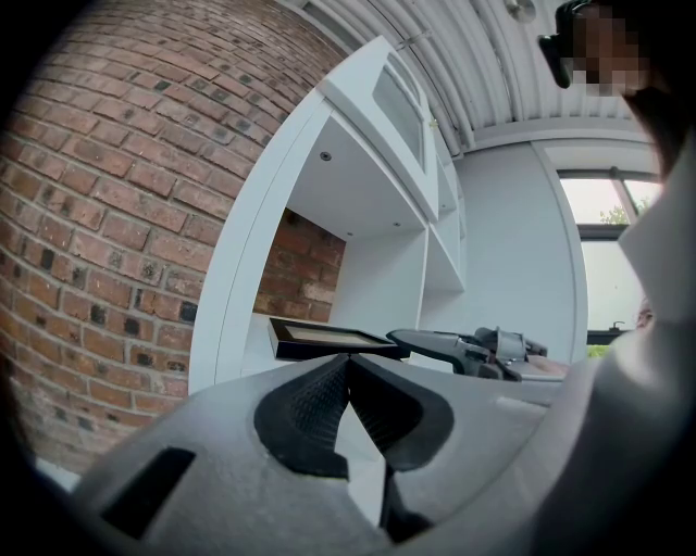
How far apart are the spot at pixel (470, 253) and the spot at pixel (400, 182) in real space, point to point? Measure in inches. Roughly 36.0 in in a straight line.
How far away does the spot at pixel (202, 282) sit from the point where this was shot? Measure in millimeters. Depth: 271 mm.
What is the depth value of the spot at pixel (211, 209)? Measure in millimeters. Looks like 275 mm.
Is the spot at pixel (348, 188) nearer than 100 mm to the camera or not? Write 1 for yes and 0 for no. 0
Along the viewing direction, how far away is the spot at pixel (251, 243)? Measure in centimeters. Approximately 8.6 cm.
